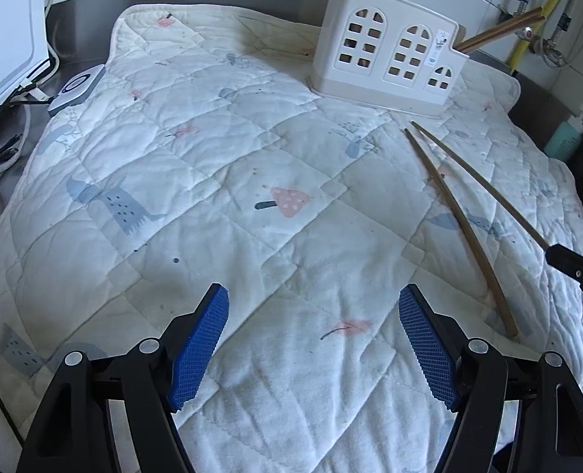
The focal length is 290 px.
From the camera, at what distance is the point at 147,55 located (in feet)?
1.04

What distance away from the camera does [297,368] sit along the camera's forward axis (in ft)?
0.42

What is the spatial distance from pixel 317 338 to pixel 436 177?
7.56 inches

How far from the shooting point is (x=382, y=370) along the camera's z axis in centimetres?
13.2

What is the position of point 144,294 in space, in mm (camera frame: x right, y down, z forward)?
(-77, 31, 134)

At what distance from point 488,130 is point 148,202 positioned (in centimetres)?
49.2

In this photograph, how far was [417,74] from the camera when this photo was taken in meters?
0.28

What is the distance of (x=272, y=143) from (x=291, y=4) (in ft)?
0.92

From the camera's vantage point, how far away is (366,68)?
0.911 feet

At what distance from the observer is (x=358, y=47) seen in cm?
25.7

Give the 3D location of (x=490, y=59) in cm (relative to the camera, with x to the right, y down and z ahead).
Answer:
(38.9, -34.5, 38.0)

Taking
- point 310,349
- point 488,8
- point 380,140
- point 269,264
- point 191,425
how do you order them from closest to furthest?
point 191,425, point 310,349, point 269,264, point 380,140, point 488,8

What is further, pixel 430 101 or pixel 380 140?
pixel 430 101

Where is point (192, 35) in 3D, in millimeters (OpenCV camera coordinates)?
(-154, -290, 327)

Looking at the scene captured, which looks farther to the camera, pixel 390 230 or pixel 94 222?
pixel 390 230

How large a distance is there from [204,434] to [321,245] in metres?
0.12

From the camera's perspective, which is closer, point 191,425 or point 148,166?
point 191,425

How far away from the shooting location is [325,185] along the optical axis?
0.681ft

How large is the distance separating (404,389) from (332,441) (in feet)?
0.15

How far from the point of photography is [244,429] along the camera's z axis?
10.5cm

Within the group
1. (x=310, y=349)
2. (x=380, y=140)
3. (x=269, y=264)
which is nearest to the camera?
(x=310, y=349)

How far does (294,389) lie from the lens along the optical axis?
0.395ft

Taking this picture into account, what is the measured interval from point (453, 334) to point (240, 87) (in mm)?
304
